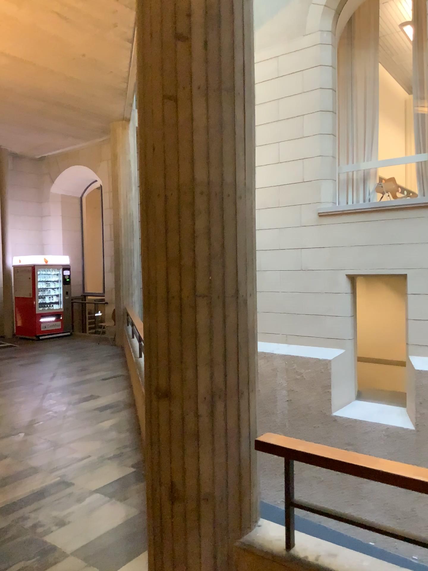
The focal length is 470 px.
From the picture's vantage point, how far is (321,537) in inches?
80.4

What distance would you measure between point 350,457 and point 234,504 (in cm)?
61

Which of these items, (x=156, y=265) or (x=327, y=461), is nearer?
(x=327, y=461)

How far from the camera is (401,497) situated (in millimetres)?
1684

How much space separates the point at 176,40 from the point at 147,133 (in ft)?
1.31

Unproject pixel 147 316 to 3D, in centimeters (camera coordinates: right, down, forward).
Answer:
(-29, 17, 211)

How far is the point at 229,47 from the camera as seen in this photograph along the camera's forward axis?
2006mm

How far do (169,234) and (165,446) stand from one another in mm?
920

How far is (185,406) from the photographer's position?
6.59 ft

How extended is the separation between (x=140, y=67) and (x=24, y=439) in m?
3.73

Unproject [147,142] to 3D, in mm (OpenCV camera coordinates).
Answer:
(-286, -592, 2053)

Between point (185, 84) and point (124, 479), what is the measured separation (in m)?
2.99

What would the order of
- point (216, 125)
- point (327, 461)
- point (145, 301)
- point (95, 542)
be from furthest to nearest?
point (95, 542)
point (145, 301)
point (216, 125)
point (327, 461)

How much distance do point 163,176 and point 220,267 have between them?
463 mm

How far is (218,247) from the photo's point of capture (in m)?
2.00

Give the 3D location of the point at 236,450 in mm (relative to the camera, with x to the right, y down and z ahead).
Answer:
(102, 753, 2082)

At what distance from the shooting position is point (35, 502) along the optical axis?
3.36 m

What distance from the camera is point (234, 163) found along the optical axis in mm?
2014

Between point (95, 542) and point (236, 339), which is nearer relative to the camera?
point (236, 339)

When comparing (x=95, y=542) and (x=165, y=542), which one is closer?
(x=165, y=542)

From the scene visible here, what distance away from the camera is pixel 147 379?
2100mm

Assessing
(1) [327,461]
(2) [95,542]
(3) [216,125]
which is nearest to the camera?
(1) [327,461]

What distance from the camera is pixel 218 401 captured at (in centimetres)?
202
